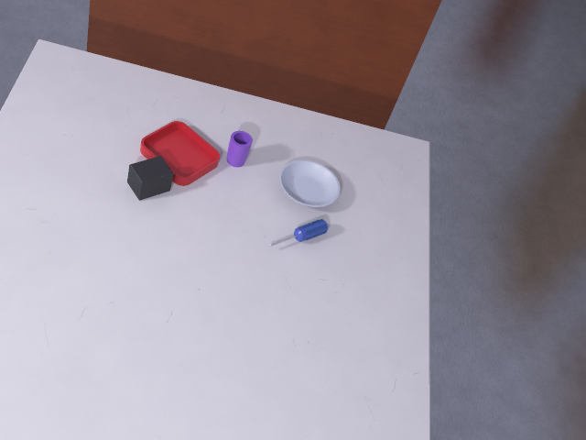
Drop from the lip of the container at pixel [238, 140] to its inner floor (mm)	38
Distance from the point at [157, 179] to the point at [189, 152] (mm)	103
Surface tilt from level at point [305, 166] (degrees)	46
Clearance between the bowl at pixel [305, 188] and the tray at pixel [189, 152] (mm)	88
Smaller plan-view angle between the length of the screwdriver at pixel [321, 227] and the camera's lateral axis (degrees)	34
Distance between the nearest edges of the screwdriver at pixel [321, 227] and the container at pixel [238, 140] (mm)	134
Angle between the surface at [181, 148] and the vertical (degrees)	90
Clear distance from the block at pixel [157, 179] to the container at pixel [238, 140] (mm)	102
